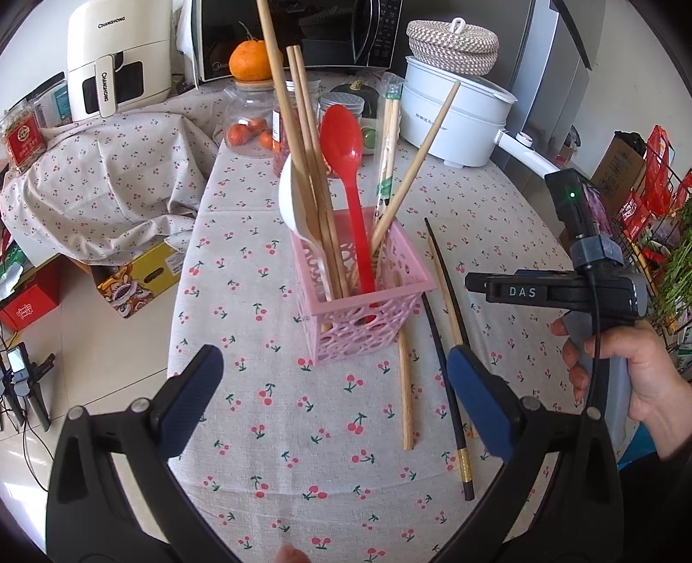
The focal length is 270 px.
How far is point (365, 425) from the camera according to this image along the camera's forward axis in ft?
0.616

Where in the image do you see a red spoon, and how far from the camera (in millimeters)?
(346, 147), 152 millimeters

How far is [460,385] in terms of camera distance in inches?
3.69

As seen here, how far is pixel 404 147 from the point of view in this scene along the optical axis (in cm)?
46.4

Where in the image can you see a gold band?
(464, 465)

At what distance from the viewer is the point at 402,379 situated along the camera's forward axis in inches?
8.27

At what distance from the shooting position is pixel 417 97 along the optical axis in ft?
1.252

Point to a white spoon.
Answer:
[293, 202]

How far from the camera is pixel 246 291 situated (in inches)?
9.61

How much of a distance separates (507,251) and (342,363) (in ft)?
0.950

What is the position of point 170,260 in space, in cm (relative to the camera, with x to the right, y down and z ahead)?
(-39.9, -4.4, 51.5)

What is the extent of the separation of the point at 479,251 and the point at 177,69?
2.234ft

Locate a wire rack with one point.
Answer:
[658,242]

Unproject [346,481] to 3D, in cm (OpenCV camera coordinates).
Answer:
(0.2, 14.9, 15.8)

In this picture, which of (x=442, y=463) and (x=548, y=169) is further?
(x=548, y=169)

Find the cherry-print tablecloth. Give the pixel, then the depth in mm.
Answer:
(303, 434), 177 mm

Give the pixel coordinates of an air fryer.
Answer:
(116, 55)

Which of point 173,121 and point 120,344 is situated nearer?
point 173,121

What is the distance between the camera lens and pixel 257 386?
0.638 feet

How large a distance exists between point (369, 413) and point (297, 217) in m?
0.156

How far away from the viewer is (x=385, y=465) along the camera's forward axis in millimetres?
169

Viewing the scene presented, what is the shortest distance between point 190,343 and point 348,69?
0.652 meters

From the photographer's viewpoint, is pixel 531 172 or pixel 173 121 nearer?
pixel 173 121
